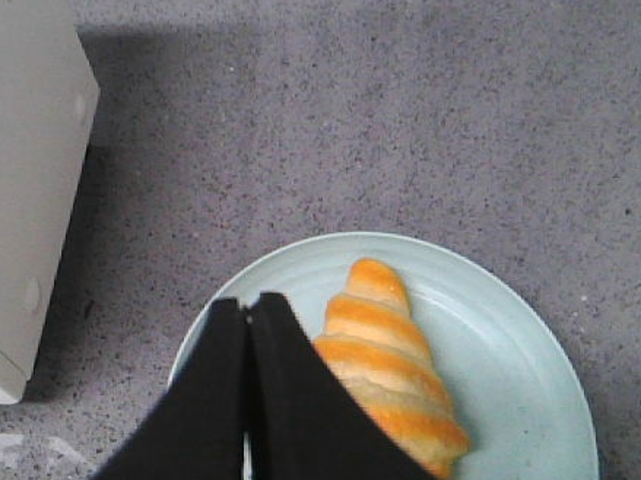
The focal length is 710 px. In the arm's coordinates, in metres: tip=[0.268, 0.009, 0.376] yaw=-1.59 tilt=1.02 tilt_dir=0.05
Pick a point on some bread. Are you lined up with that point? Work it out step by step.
Bread: pixel (387, 369)
Spot straight below the gripper: below the picture
Gap right in the picture ≈ 0.036 m
Gap up in the picture ≈ 0.076 m
Picture right, in the arm's axes = (cos(yaw), sin(yaw)) = (cos(-1.59), sin(-1.59)) = (-0.019, -1.000)
Picture up, in the arm's axes = (-sin(yaw), cos(yaw)) = (1.000, -0.019)
Move = gap right × picture right + gap up × picture up = 0.036 × (-0.019, -1.000) + 0.076 × (1.000, -0.019) = (0.075, -0.037) m
Goal = tip + move = (0.268, 0.009) + (0.075, -0.037) = (0.343, -0.028) m
Distance to move = √(0.075² + (-0.037)²) = 0.084 m
Lined up (within 0.02 m)? 0.084 ≥ 0.02, so no
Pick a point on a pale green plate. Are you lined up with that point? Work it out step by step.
Pale green plate: pixel (526, 435)
Spot straight below the gripper: below the picture
Gap right in the picture ≈ 0.100 m
Gap up in the picture ≈ 0.057 m
Picture right, in the arm's axes = (cos(yaw), sin(yaw)) = (cos(-1.59), sin(-1.59)) = (-0.019, -1.000)
Picture up, in the arm's axes = (-sin(yaw), cos(yaw)) = (1.000, -0.019)
Move = gap right × picture right + gap up × picture up = 0.100 × (-0.019, -1.000) + 0.057 × (1.000, -0.019) = (0.055, -0.101) m
Goal = tip + move = (0.268, 0.009) + (0.055, -0.101) = (0.323, -0.092) m
Distance to move = √(0.055² + (-0.101)²) = 0.115 m
Lined up (within 0.02 m)? 0.115 ≥ 0.02, so no
